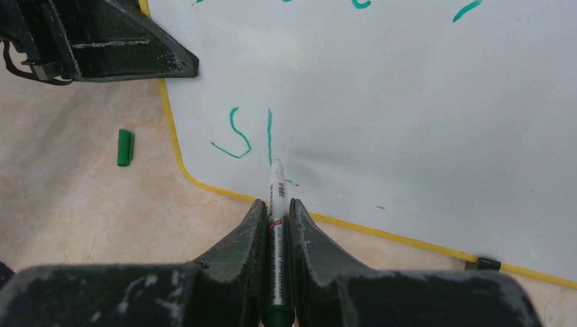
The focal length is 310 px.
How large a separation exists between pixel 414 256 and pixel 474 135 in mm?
113

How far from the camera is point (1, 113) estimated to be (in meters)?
0.39

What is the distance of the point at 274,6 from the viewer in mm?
176

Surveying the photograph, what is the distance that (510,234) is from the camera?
8.13 inches

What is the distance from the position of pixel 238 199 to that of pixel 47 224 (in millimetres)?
215

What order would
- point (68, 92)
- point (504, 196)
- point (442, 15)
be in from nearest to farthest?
point (442, 15)
point (504, 196)
point (68, 92)

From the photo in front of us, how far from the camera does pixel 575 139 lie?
6.32 inches

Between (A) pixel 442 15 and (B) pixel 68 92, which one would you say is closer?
(A) pixel 442 15

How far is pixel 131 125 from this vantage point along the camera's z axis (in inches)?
13.58

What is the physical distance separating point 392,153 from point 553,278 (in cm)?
14.9

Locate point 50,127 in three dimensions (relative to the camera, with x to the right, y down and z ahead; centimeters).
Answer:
(-28.7, -4.4, 36.8)

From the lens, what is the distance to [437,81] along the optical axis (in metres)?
0.17

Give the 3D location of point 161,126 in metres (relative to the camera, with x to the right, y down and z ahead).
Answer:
(-0.140, -0.041, 0.336)

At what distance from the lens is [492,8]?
5.55 inches

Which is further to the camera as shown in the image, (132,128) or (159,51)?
(132,128)

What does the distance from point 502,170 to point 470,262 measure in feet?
0.29

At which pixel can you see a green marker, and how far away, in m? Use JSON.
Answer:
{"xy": [277, 196], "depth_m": 0.151}

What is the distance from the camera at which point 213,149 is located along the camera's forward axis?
0.25m
